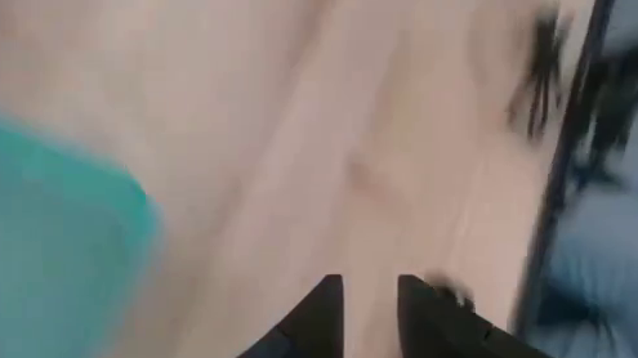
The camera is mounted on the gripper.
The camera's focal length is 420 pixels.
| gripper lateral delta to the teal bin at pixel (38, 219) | left 14 cm |
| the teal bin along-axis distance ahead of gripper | 8 cm |
